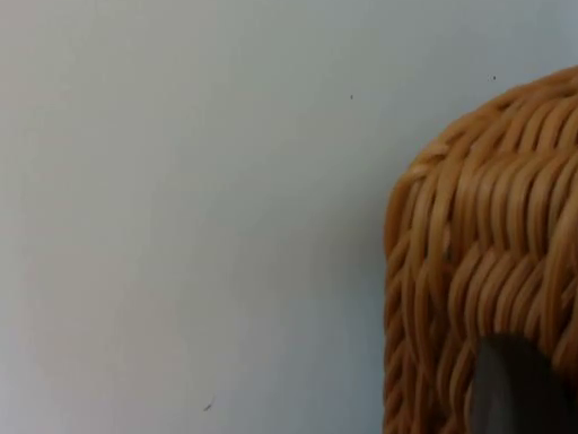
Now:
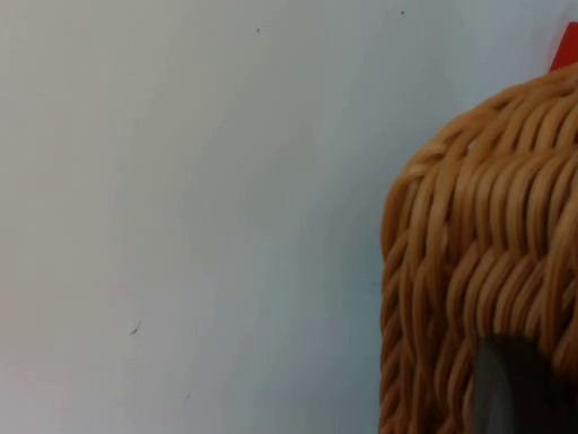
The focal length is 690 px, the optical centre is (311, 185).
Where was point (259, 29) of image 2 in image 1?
[351, 94]
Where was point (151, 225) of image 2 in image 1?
[232, 296]
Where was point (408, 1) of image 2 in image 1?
[500, 65]
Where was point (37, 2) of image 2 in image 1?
[138, 68]
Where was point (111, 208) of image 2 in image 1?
[194, 278]
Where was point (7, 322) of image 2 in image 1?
[83, 397]
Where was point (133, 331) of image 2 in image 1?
[207, 407]
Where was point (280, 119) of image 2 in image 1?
[366, 185]
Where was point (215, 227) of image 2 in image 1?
[294, 298]
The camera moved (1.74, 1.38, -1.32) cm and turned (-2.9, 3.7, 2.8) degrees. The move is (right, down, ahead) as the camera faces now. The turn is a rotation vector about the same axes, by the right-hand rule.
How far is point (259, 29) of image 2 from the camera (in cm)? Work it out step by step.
In image 1: (351, 94)
Lens distortion: small
With the camera's turn undone = (351, 94) rotated by (2.9, -3.7, -2.8) degrees = (301, 58)
Disparity in x = 301 − 259 = 42 px
Pixels from centre = 301 − 311 = -10 px
Depth = (focal length × move right − pixels from centre × move ahead) / disparity = (690 × 1.74 − (-10) × (-1.32)) / 42 = (1200.6 − 13.2) / 42 = 1187.4 / 42 = 28.3 cm
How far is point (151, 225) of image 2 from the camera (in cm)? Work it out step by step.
In image 1: (232, 296)
Lens distortion: small
With the camera's turn undone = (232, 296) rotated by (2.9, -3.7, -2.8) degrees = (192, 266)
Disparity in x = 192 − 151 = 41 px
Pixels from centre = 192 − 311 = -119 px
Depth = (focal length × move right − pixels from centre × move ahead) / disparity = (690 × 1.74 − (-119) × (-1.32)) / 41 = (1200.6 − 157.08) / 41 = 1043.52 / 41 = 25.5 cm
